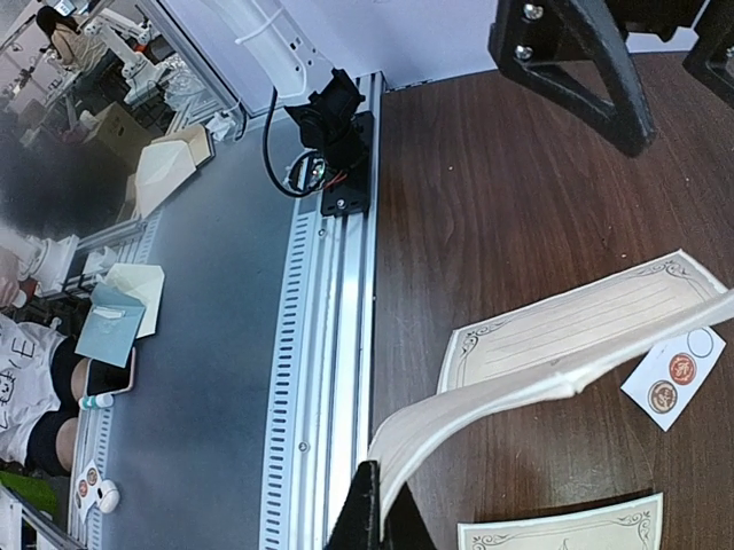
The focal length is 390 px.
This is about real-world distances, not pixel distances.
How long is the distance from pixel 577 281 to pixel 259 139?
1.926ft

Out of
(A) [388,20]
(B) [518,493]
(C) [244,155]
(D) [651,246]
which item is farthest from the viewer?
(C) [244,155]

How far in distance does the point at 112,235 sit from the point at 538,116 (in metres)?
0.84

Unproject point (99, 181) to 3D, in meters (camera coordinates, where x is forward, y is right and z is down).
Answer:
(2.541, -2.198, -0.731)

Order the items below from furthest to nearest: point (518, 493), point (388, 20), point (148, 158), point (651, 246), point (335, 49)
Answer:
point (148, 158), point (335, 49), point (388, 20), point (651, 246), point (518, 493)

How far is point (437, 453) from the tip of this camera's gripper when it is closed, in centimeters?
29.1

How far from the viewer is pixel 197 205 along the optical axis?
2.163ft

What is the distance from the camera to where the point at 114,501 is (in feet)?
1.41

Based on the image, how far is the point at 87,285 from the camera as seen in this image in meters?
0.67

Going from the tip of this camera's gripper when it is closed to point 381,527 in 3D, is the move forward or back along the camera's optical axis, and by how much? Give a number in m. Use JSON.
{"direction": "back", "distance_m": 0.027}

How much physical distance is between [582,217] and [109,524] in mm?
806

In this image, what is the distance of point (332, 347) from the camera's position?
43.9cm

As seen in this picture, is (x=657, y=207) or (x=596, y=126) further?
(x=657, y=207)

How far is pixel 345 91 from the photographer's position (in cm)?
44.4

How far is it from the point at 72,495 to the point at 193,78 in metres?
0.97

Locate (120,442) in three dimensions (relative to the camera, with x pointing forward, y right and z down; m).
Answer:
(0.488, -0.399, 0.271)

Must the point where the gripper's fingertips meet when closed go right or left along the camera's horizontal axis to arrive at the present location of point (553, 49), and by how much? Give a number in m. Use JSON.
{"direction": "right", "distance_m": 0.072}

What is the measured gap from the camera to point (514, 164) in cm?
46.4

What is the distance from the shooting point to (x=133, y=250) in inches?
27.00

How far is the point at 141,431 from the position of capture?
1.586 ft

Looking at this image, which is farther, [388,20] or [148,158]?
[148,158]

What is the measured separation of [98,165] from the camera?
2466mm

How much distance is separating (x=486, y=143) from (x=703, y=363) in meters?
0.38

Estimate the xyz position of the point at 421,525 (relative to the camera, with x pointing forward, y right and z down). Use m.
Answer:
(0.063, 0.009, 0.048)

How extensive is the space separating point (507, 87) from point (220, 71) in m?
0.51

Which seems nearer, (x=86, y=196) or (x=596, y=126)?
(x=596, y=126)

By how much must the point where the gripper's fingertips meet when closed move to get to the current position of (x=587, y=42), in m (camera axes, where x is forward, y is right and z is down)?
(0.005, 0.067, -0.128)
